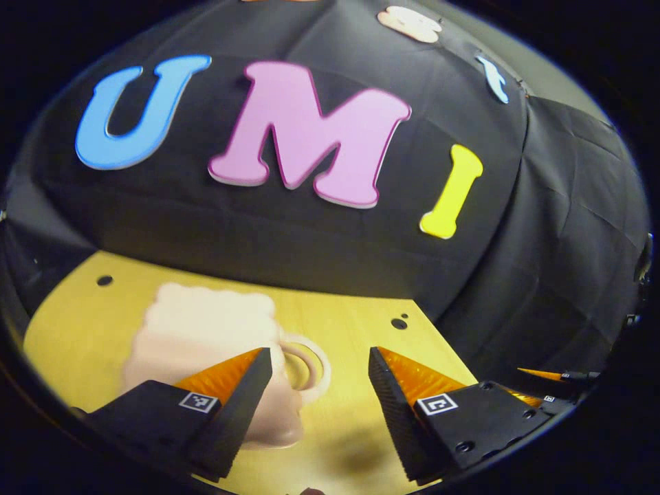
From where the camera is, is point <355, 359> the more distant one compared to point <379, 293>? Answer: no
What's the range from the camera to point <383, 134>? Round it. Reply in plain English. Answer: Around 0.38 meters.
Tell which is farther away: point <191, 206> or point <312, 311>. Reply in plain English. Answer: My answer is point <312, 311>.
How far is point <210, 108> from where the picture was taken? Round it. Reply in plain English. Answer: 0.27 meters or so.
